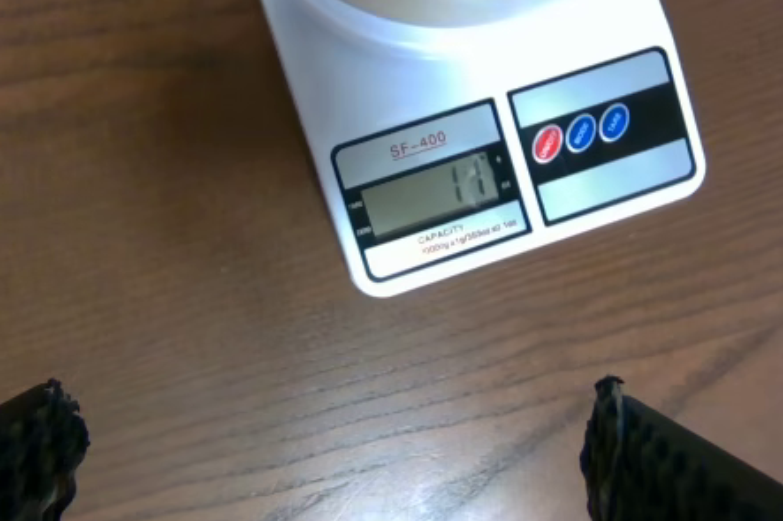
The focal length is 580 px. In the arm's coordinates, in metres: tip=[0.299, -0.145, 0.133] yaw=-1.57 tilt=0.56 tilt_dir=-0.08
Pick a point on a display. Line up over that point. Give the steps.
Display: at (449, 188)
Spot straight below the gripper: (318, 341)
Gap right in the image ≈ 0.050 m
Gap up in the image ≈ 0.061 m
Image right, in the arm's axes = (cos(yaw), sin(yaw)) = (cos(-1.57), sin(-1.57)) = (0.001, -1.000)
Image up, in the arm's axes = (-sin(yaw), cos(yaw)) = (1.000, 0.001)
Move = gap right × image right + gap up × image up = 0.050 × (0.001, -1.000) + 0.061 × (1.000, 0.001) = (0.061, -0.050) m
Goal = tip + move = (0.299, -0.145) + (0.061, -0.050) = (0.360, -0.195) m
Distance to move = √(0.061² + (-0.050)²) = 0.079 m
Lined up before the move (within 0.02 m)? 0.079 ≥ 0.02, so no
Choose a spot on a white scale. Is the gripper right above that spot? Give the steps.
White scale: at (501, 133)
Spot straight below the gripper: (318, 341)
Gap right in the image ≈ 0.070 m
Gap up in the image ≈ 0.082 m
Image right, in the arm's axes = (cos(yaw), sin(yaw)) = (cos(-1.57), sin(-1.57)) = (0.001, -1.000)
Image up, in the arm's axes = (-sin(yaw), cos(yaw)) = (1.000, 0.001)
Move = gap right × image right + gap up × image up = 0.070 × (0.001, -1.000) + 0.082 × (1.000, 0.001) = (0.082, -0.070) m
Goal = tip + move = (0.299, -0.145) + (0.082, -0.070) = (0.381, -0.215) m
Distance to move = √(0.082² + (-0.070)²) = 0.108 m
Lined up (within 0.02 m)? 0.108 ≥ 0.02, so no
